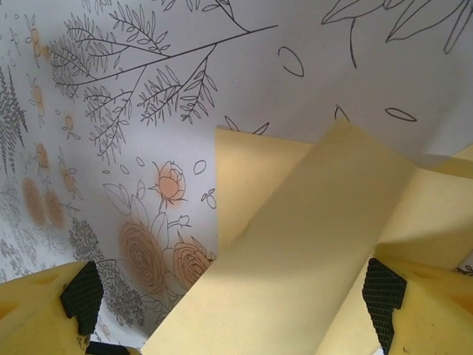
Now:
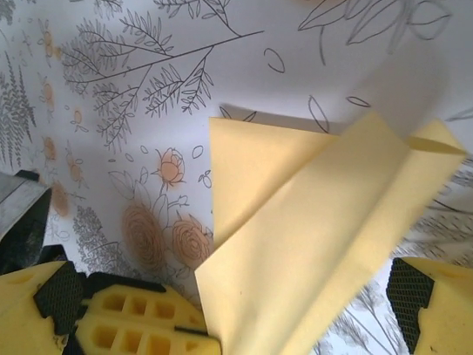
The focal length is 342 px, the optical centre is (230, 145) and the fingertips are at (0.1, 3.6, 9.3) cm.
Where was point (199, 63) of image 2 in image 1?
[200, 64]
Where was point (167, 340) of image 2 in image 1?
out of view
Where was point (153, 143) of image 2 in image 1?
[150, 155]
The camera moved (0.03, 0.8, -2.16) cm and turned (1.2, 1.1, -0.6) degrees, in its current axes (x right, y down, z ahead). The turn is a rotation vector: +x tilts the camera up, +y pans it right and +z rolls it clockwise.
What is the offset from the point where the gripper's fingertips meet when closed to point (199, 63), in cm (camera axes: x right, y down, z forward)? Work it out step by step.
Same point in image 1: (200, 64)
Lens distortion: small
Without the rotation = (200, 64) rotated by (-1.2, -1.1, 0.6) degrees = (194, 71)
Shift in y = 71 − 63 = 8 px, too small to triangulate
Depth by eye ≈ 14.2 cm
Right of the camera = (x − centre x) × depth / focal length = (199 − 230) × 14.2 / 342 = -1.3 cm
Down from the camera = (y − centre y) × depth / focal length = (63 − 145) × 14.2 / 342 = -3.4 cm
From the fingertips = (right, down, depth) − fingertips = (-1.3, -3.4, 14.2) − (0.1, 3.6, 9.3) = (-1.4, -7.0, 4.9) cm
Is that point where the fingertips would close? no
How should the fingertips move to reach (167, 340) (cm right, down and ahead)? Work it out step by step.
Same point in image 1: out of view, so can't triangulate
Depth by eye ≈ 14.9 cm
Right of the camera = (x − centre x) × depth / focal length = (167 − 230) × 14.9 / 342 = -2.7 cm
Down from the camera = (y − centre y) × depth / focal length = (340 − 145) × 14.9 / 342 = 8.5 cm
From the fingertips = (right, down, depth) − fingertips = (-2.7, 8.5, 14.9) − (0.1, 3.6, 9.3) = (-2.8, 4.9, 5.6) cm
Is that point where the fingertips would close? no
